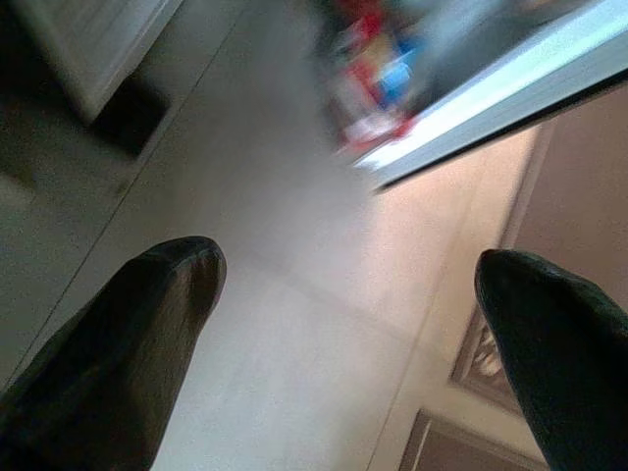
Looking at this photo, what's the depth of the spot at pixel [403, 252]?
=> That's 854 mm.
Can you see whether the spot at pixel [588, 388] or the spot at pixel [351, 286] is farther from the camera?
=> The spot at pixel [351, 286] is deeper.
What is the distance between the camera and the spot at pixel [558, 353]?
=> Depth: 70 mm.
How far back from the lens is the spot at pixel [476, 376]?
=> Approximately 863 mm.
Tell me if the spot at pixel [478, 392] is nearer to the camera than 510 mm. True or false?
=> False.
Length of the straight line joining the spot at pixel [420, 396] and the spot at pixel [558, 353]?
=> I get 836 mm.
